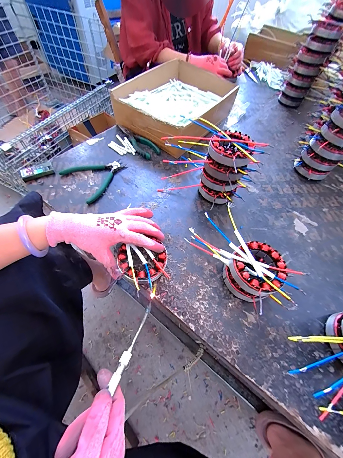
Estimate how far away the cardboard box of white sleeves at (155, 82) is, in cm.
59.3
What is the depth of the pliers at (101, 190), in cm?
46.6
